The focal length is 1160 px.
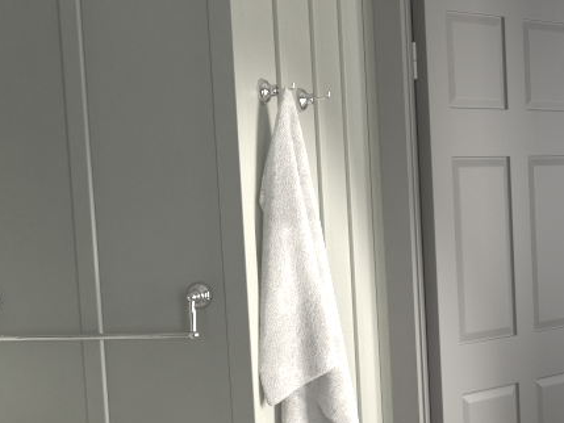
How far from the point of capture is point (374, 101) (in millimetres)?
3474

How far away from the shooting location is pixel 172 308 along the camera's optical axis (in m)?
2.59

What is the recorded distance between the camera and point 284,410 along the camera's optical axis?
265cm

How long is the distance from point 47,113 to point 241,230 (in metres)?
0.54

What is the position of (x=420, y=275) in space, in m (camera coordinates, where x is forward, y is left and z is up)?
(3.46, -0.41, -0.19)

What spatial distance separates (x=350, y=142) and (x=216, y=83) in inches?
31.4

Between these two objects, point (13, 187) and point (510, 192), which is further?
point (510, 192)

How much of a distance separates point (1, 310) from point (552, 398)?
1.92 meters

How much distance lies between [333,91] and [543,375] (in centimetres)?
127

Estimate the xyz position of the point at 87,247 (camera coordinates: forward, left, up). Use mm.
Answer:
(2654, 439, -83)

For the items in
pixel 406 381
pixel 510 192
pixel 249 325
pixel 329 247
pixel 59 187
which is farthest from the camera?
pixel 510 192

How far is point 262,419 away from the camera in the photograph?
256 cm

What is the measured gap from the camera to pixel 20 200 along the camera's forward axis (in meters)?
2.73

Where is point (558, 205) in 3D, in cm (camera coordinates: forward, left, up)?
(384, -92, 2)

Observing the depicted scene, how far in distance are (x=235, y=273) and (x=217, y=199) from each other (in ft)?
0.55

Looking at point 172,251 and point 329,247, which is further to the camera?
point 329,247

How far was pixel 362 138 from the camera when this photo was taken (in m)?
3.42

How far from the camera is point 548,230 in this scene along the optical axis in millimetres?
3809

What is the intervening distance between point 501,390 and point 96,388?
1.51 meters

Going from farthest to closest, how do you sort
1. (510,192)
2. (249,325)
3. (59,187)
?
(510,192) > (59,187) > (249,325)

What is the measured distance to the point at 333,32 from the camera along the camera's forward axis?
321 cm

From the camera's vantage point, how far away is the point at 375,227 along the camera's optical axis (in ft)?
11.4

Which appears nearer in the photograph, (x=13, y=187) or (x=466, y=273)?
(x=13, y=187)
